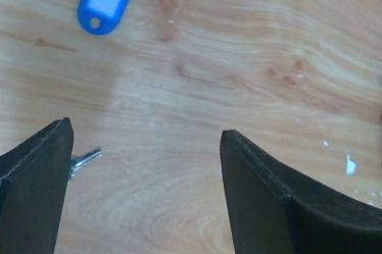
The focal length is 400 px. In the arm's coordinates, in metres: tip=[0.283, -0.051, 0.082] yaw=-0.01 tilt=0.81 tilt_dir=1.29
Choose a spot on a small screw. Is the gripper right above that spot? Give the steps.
Small screw: at (86, 159)
Where the gripper would land: (108, 106)
Error right in the picture ~ -0.012 m
Error up in the picture ~ -0.029 m
Picture right, in the arm's axes = (cos(yaw), sin(yaw)) = (cos(-0.01), sin(-0.01)) = (1.000, -0.010)
Picture up, in the arm's axes = (-sin(yaw), cos(yaw)) = (0.010, 1.000)
Move = error right * picture right + error up * picture up = -0.012 * (1.000, -0.010) + (-0.029) * (0.010, 1.000) = (-0.012, -0.029) m
Goal = tip + move = (0.283, -0.051) + (-0.012, -0.029) = (0.271, -0.080) m
Distance to move = sqrt((-0.012)**2 + (-0.029)**2) = 0.031 m
Lined up (within 0.02 m)? 0.031 >= 0.02, so no
